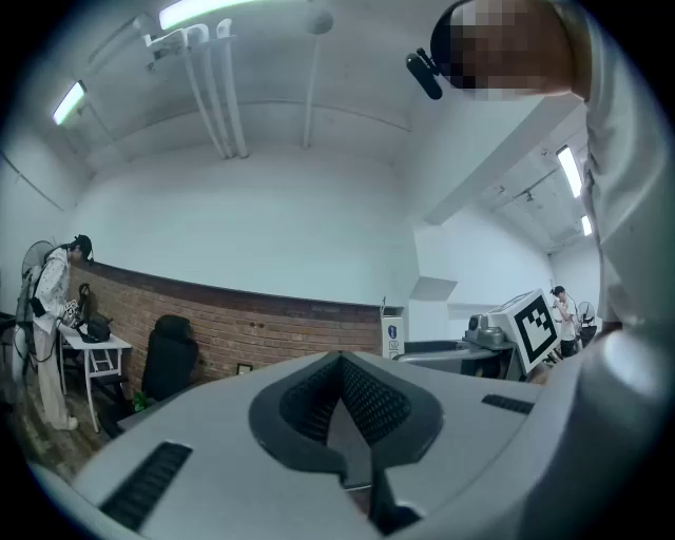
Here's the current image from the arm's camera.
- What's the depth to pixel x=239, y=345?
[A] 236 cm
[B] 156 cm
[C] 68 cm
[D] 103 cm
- [D] 103 cm
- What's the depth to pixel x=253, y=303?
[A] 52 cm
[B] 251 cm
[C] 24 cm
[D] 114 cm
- [D] 114 cm
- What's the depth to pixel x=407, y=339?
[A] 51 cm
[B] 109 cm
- [B] 109 cm
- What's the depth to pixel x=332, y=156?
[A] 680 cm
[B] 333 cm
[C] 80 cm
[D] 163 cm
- [D] 163 cm
